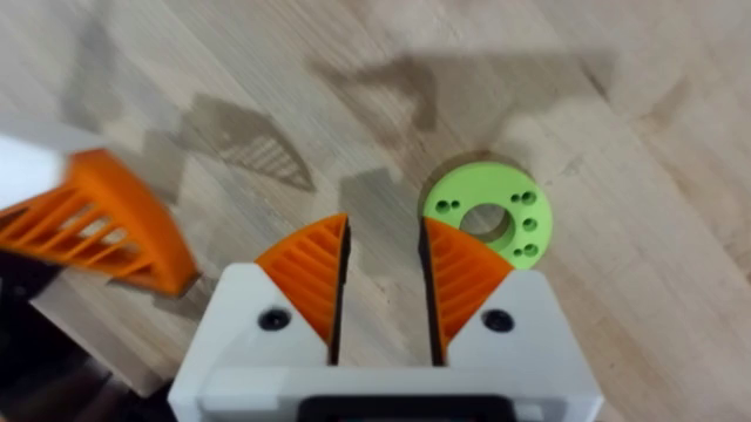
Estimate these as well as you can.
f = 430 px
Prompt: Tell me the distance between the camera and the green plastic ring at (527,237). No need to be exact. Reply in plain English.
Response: Approximately 30 cm.

